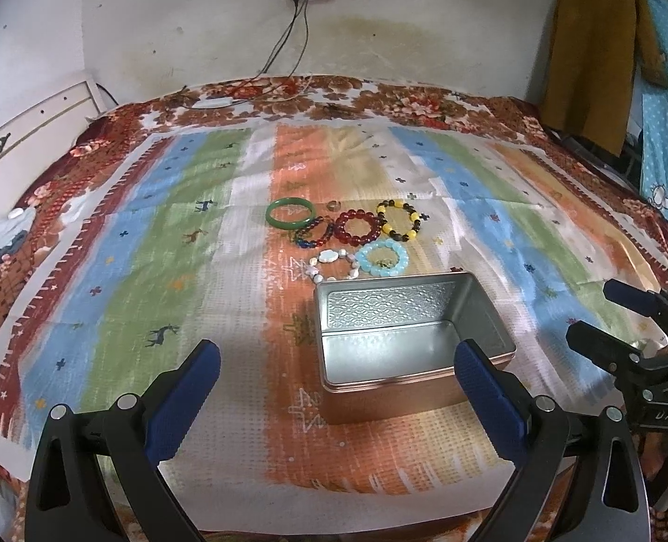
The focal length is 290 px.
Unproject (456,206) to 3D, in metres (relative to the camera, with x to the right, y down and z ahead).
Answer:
(0.208, -0.109, 0.449)

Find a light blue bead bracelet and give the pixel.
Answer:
(384, 259)

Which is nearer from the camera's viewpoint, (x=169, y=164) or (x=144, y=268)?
(x=144, y=268)

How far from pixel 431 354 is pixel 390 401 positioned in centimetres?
8.7

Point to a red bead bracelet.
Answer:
[359,227]

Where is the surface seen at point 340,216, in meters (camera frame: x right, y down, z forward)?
(0.009, -0.077, 0.404)

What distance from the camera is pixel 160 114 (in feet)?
2.49

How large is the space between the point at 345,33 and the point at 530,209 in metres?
0.92

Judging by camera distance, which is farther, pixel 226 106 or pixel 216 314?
pixel 226 106

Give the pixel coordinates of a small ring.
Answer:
(332, 206)

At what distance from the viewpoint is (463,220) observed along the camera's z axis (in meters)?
0.42

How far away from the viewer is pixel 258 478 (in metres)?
0.16

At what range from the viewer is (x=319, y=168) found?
518 millimetres

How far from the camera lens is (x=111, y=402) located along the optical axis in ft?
0.58

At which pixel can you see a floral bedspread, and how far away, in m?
(426, 104), 0.899 m

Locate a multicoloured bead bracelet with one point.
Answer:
(314,236)

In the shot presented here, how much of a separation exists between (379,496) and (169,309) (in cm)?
25.4

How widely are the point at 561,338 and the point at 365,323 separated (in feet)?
0.80

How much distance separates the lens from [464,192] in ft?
1.59

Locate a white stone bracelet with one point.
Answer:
(332, 266)

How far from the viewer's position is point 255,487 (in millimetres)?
149

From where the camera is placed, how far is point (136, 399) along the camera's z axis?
0.207 ft

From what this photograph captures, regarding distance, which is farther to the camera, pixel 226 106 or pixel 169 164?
pixel 226 106
